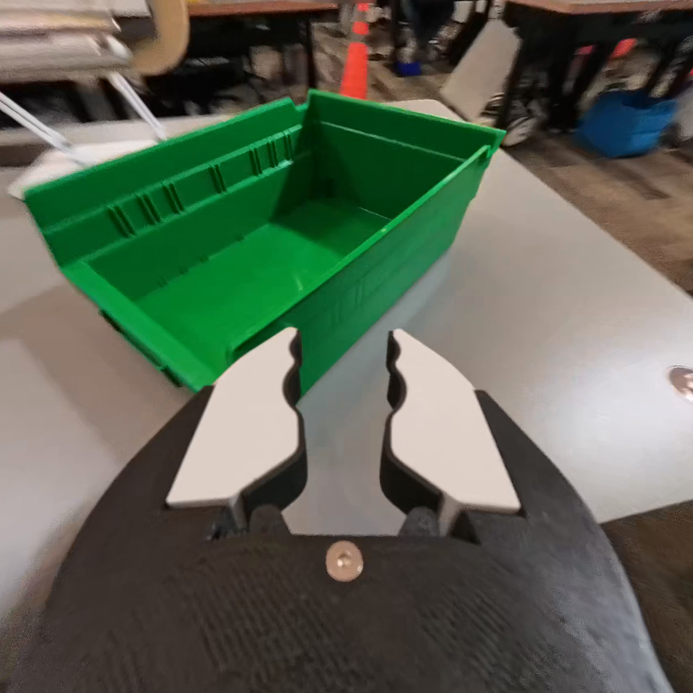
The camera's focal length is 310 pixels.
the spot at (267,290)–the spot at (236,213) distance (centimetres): 10
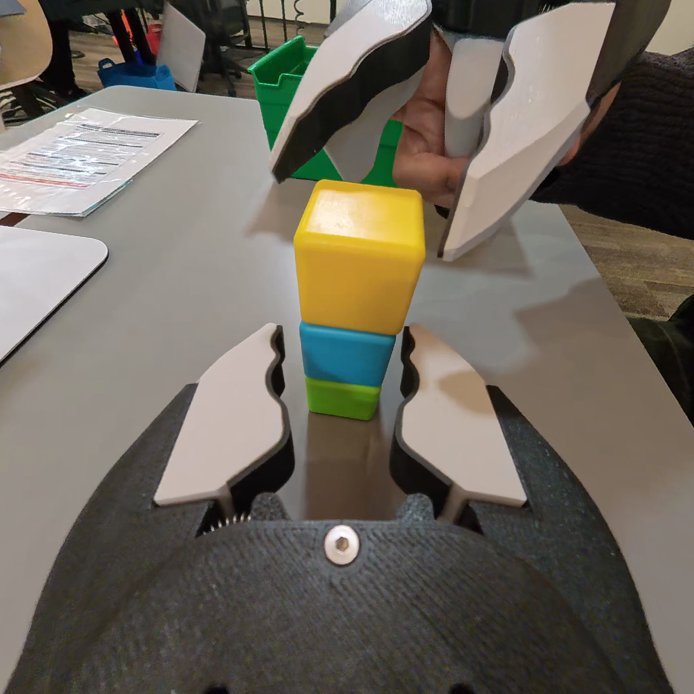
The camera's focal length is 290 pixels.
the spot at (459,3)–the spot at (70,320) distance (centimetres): 30
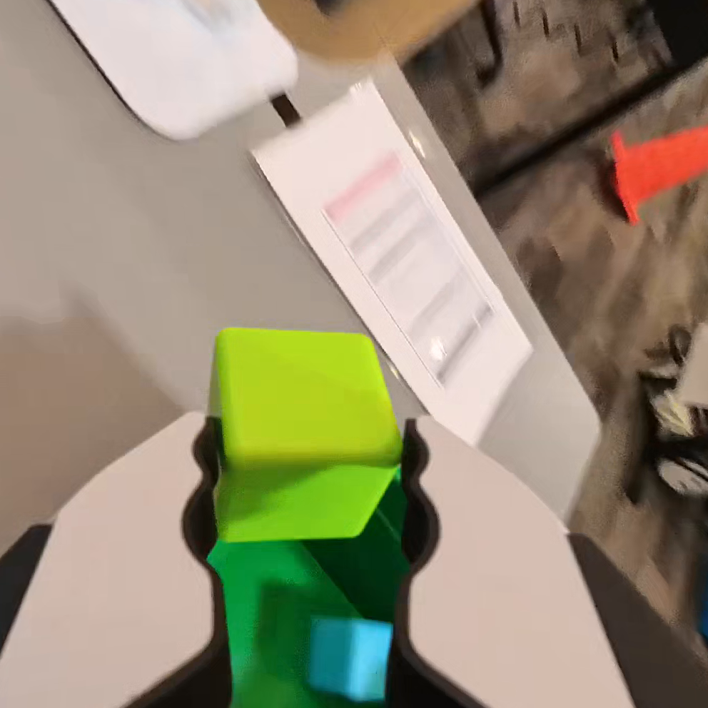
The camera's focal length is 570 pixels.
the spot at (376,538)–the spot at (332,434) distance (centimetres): 20
